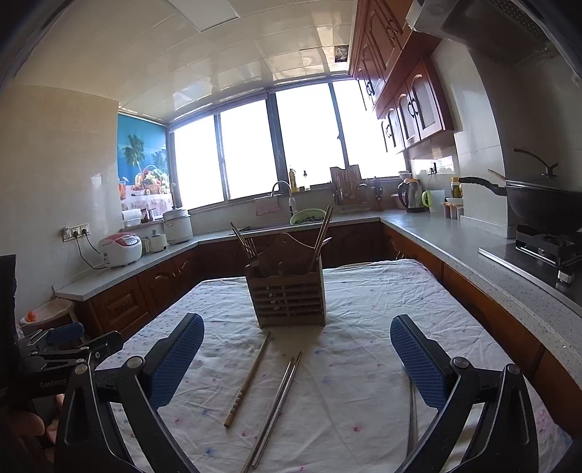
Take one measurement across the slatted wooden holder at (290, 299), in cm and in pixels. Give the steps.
Real size ≈ 14.6 cm
Edge pixels: (252, 301), (324, 291)
Size in pixels = √((324 − 252)² + (301 − 291)²) = 73 px
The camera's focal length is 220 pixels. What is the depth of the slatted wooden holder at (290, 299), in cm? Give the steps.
Distance = focal length × real size / size in pixels = 220 × 14.6 / 73 = 44.0 cm
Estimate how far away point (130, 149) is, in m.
1.63
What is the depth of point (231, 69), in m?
1.50
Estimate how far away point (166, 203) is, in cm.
224.4
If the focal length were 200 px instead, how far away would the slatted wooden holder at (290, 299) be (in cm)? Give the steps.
Distance = focal length × real size / size in pixels = 200 × 14.6 / 73 = 40.0 cm
